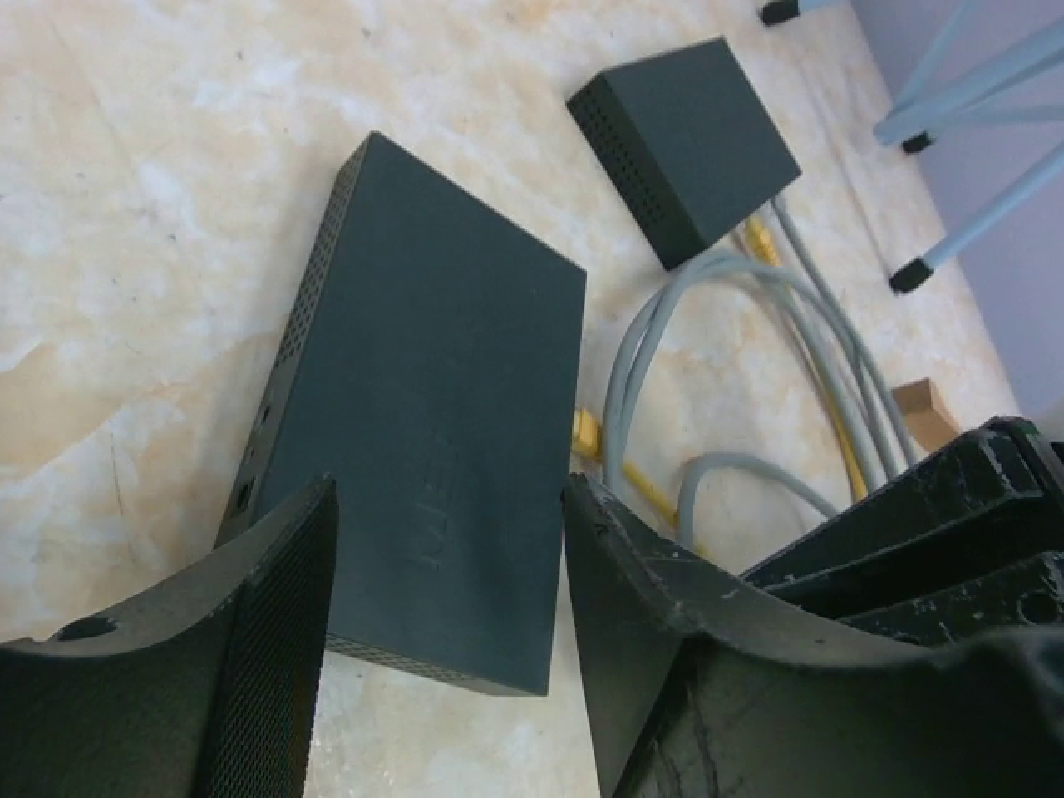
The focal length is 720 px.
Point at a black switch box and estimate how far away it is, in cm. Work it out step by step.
Position in the image: (667, 112)
Edges: (639, 61), (736, 224)
Apparent span = sqrt((736 - 639)**2 + (224 - 61)**2) = 190 px
Actual span ~ 9.7 cm
Depth = focal length * actual span / apparent span = 720 * 9.7 / 190 = 36.8 cm
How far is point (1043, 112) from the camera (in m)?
0.494
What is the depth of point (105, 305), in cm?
19.3
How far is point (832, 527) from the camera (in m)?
0.210
